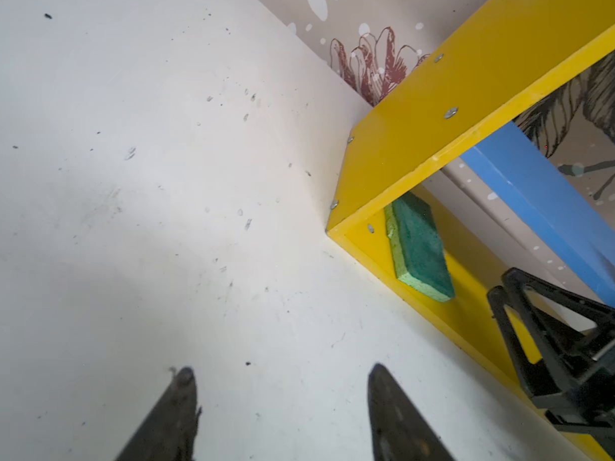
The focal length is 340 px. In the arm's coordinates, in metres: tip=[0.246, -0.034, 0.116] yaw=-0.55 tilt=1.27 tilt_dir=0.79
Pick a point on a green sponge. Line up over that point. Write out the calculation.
Green sponge: pixel (421, 272)
Spot straight below the gripper: (145, 431)
Gap right in the image ≈ 0.220 m
Gap up in the image ≈ 0.131 m
Image right, in the arm's axes = (cos(yaw), sin(yaw)) = (cos(-0.55), sin(-0.55)) = (0.853, -0.523)
Image up, in the arm's axes = (-sin(yaw), cos(yaw)) = (0.523, 0.853)
Move = gap right * image right + gap up * image up = 0.220 * (0.853, -0.523) + 0.131 * (0.523, 0.853) = (0.256, -0.003) m
Target = tip + move = (0.246, -0.034) + (0.256, -0.003) = (0.502, -0.037) m
Distance to move = sqrt(0.256^2 + (-0.003)^2) = 0.256 m
Lined up before the move (within 0.02 m)? 0.256 >= 0.02, so no
